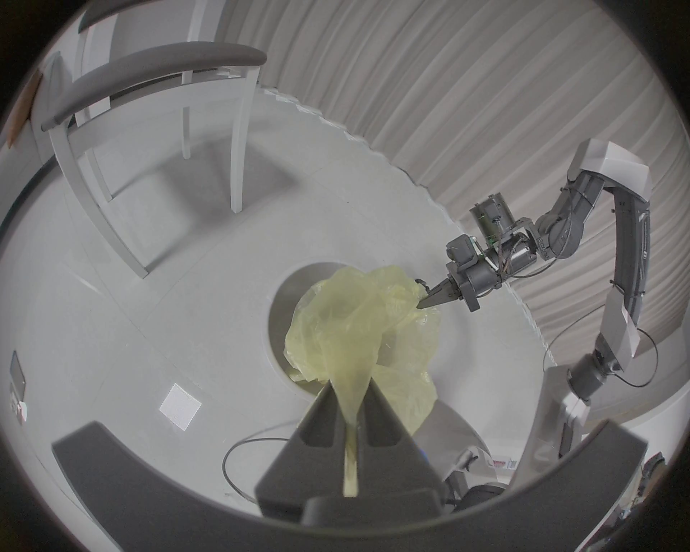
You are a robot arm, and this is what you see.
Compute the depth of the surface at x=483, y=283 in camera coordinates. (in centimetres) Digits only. 25.0
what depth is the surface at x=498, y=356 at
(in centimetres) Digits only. 83.3
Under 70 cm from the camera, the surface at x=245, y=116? Yes.
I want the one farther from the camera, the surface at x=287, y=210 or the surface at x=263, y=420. surface at x=287, y=210
